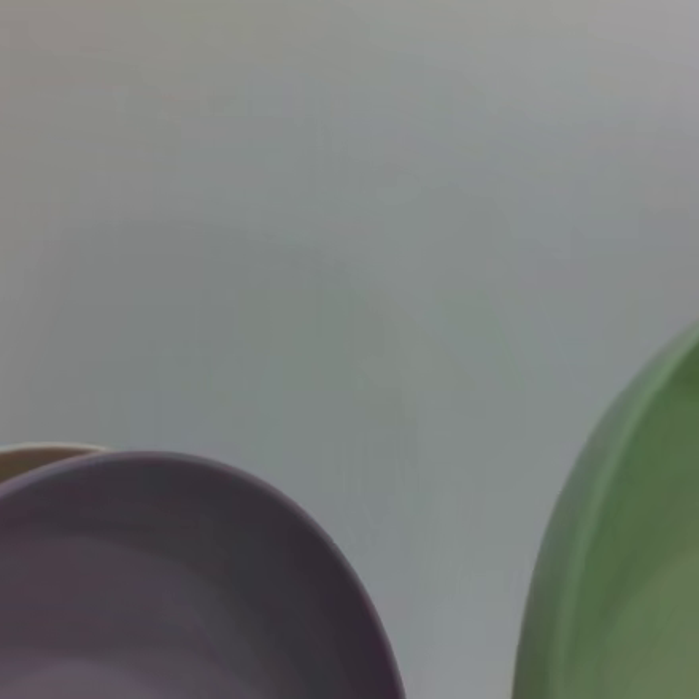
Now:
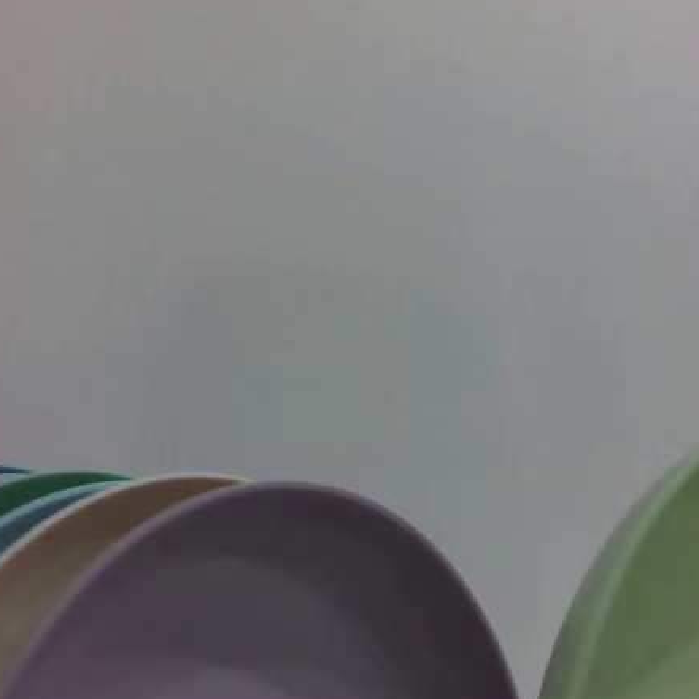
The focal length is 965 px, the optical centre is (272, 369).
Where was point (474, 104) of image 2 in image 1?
[366, 51]
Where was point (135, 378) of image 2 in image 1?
[2, 342]
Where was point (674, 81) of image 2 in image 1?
[568, 34]
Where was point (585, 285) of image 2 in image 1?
[479, 243]
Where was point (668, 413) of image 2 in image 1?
[560, 374]
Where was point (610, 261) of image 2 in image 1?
[504, 219]
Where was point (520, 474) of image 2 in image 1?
[413, 437]
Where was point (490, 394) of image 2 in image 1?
[383, 356]
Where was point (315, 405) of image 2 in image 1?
[200, 369]
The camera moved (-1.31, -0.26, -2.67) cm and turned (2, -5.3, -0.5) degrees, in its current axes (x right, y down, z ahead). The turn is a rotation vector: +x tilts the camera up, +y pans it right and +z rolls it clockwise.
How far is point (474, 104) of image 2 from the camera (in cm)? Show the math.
In image 1: (366, 51)
Lens distortion: small
Corrected for the turn = (366, 51) rotated by (-2, 5.3, 0.5) degrees = (458, 85)
Disparity in y = 85 − 104 = -19 px
Pixels from centre = 85 − 369 = -284 px
Depth = (focal length × move down − pixels from centre × move ahead) / disparity = (965 × (-0.26) − (-284) × (-2.67)) / (-19) = (-250.9 − 758.28) / (-19) = -1009.18 / (-19) = 53.1 cm
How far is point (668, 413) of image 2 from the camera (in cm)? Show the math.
In image 1: (560, 374)
Lens distortion: small
Corrected for the turn = (560, 374) rotated by (-2, 5.3, 0.5) degrees = (660, 411)
Disparity in x = 660 − 668 = -8 px, too small to triangulate
Depth ≈ 56.4 cm
